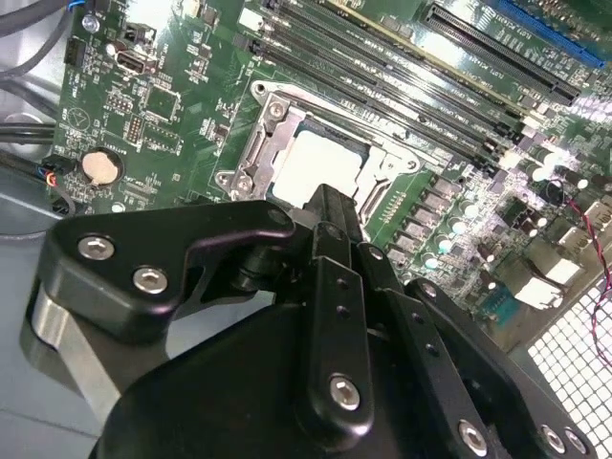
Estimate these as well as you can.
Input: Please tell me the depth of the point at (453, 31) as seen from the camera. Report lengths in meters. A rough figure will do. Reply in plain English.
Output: Looking through the camera, the point at (453, 31) is about 0.18m away.
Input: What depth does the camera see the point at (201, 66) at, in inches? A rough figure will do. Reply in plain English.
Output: In camera coordinates, the point at (201, 66) has a depth of 8in.
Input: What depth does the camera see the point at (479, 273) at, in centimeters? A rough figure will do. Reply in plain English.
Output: Measured from the camera, the point at (479, 273) is 26cm away.
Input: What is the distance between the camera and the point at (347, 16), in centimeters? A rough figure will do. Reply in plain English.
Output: The estimated depth of the point at (347, 16) from the camera is 18cm.
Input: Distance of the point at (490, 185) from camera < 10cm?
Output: nope
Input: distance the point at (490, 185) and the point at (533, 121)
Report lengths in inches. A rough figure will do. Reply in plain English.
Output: The real-world distance between the point at (490, 185) and the point at (533, 121) is approximately 2in.
